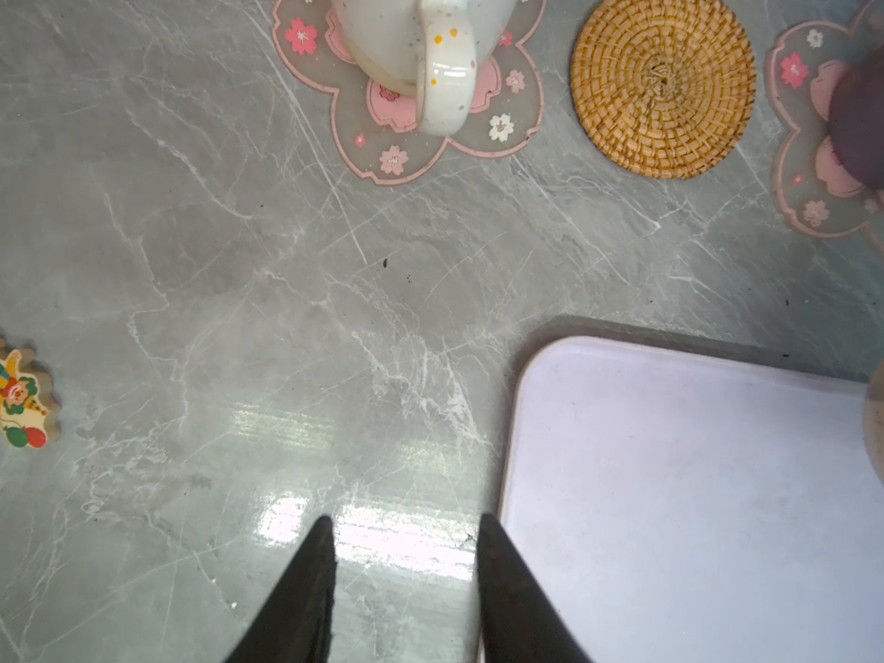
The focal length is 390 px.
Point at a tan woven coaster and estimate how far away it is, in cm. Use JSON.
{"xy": [664, 68], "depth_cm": 22.4}
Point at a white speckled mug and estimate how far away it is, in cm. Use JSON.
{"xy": [422, 21], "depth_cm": 13.3}
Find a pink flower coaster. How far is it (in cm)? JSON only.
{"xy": [387, 151], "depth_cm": 21.6}
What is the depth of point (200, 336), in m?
0.210
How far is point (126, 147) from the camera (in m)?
0.209
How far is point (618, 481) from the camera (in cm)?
22.0
